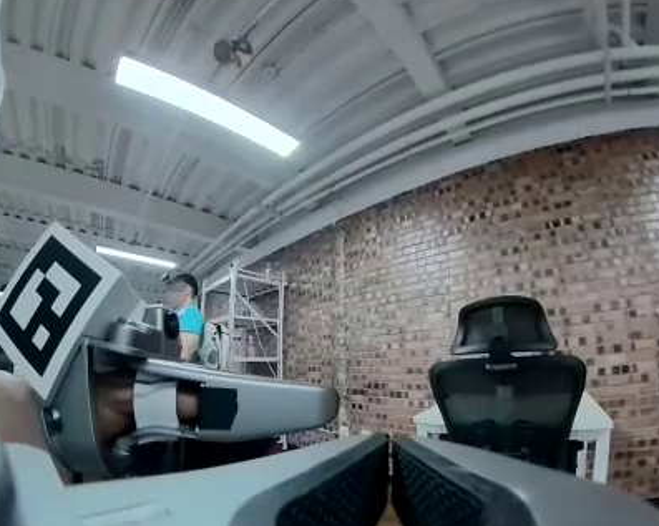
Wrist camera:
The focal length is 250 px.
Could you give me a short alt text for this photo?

A gripper's view of a workshop with a brick wall, an empty black office chair and a person in the background.

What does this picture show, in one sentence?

It shows a wide-angle view past gripper jaws of an indoor space with a brick wall, white ceiling pipes, a black mesh-backed chair, white metal shelving, a person in a bright blue top, and a black-and-white square marker at the left.

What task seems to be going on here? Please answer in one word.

Unclear

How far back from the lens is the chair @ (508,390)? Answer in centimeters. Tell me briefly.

I'd estimate 57 cm.

